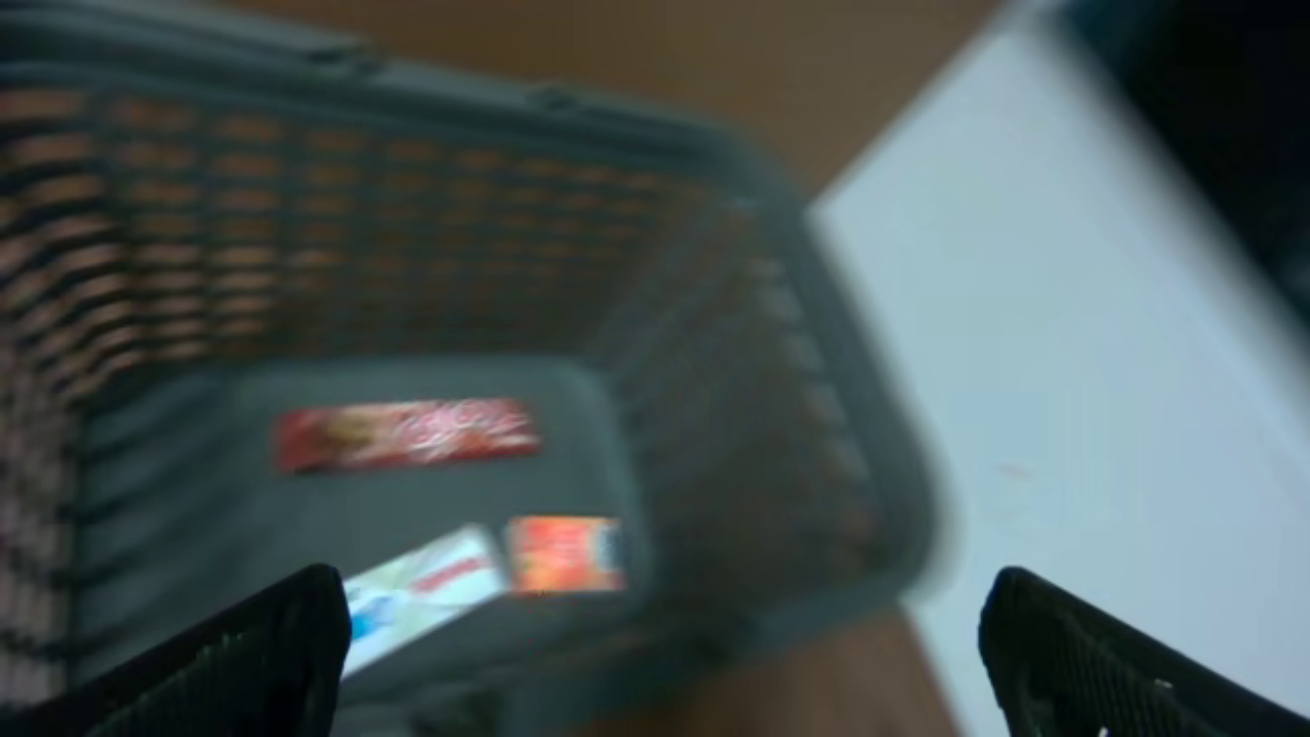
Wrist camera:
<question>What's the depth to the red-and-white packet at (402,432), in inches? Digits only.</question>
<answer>18.2</answer>
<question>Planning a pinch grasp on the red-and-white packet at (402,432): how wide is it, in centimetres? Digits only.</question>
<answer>4.4</answer>
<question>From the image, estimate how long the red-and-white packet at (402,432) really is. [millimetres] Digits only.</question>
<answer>172</answer>
